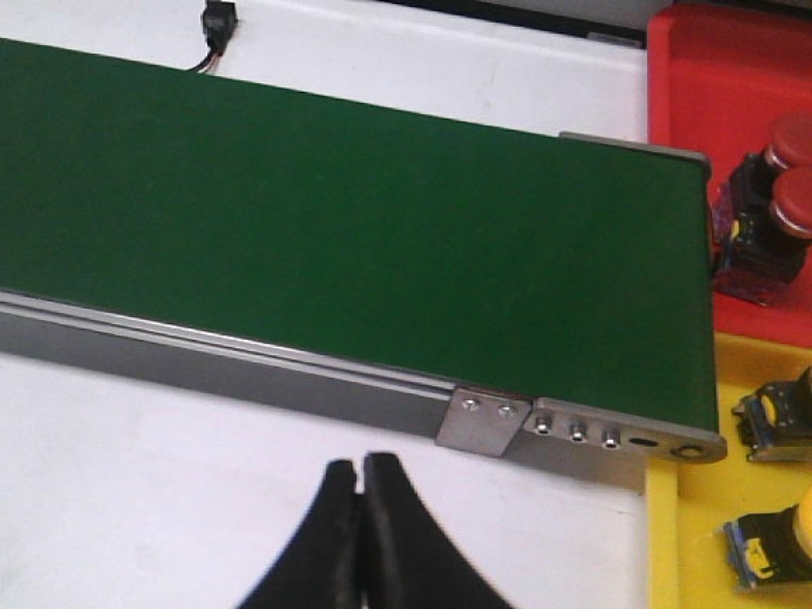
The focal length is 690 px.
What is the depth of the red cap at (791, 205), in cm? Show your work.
Physical span ~ 3.4 cm
Edge pixels: (791, 168), (791, 234)
Span in the image = 234 - 168 = 66 px
Depth = focal length * physical span / span in the image = 690 * 3.4 / 66 = 35.5 cm
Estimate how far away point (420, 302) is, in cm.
31.0
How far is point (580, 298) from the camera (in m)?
0.313
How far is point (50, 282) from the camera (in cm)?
30.7
